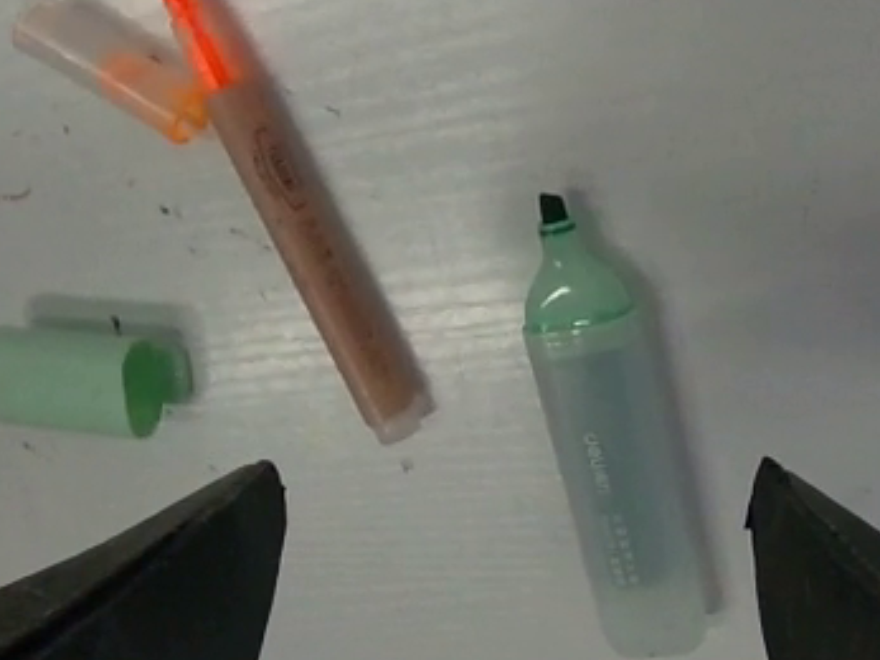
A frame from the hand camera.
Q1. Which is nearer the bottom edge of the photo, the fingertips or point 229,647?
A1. Point 229,647

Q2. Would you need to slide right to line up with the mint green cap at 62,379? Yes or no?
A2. No

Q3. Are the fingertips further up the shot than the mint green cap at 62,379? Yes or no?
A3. No

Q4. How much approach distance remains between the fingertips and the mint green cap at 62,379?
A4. 57 mm

